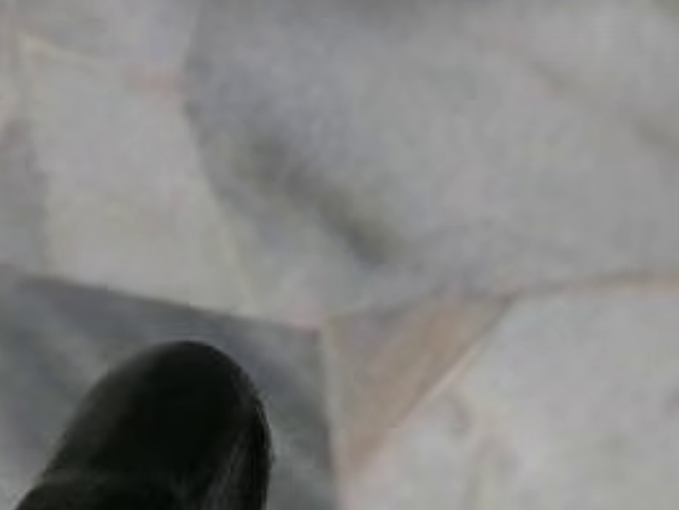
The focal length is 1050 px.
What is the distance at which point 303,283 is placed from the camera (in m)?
0.661

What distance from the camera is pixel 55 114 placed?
717 mm

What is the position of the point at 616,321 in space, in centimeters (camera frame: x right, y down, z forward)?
(16.0, 3.8, 59.0)

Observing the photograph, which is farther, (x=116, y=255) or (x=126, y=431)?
(x=116, y=255)

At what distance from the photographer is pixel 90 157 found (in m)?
0.710

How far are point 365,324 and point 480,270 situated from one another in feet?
0.265

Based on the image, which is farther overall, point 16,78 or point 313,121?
point 16,78

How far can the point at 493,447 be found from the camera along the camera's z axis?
62.1 cm

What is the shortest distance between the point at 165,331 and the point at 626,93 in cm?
32.8

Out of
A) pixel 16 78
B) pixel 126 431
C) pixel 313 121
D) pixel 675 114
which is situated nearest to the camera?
pixel 126 431

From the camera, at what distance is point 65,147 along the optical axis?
2.348ft

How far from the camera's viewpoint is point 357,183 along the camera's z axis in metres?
0.643

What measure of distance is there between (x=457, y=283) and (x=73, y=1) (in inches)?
11.76

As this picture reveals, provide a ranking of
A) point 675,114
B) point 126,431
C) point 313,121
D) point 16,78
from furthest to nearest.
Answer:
point 16,78 → point 313,121 → point 675,114 → point 126,431

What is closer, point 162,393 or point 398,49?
point 162,393

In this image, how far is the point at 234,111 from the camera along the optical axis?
0.670 m

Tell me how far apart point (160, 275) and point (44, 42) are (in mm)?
162

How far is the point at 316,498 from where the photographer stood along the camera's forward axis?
0.668 metres

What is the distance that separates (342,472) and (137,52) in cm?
28.9

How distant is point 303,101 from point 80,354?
0.229 m

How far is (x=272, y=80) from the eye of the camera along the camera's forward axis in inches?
25.96

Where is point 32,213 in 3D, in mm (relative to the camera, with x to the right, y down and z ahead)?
(-196, -24, 729)

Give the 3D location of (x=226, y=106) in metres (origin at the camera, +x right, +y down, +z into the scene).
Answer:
(-0.065, -0.088, 0.671)
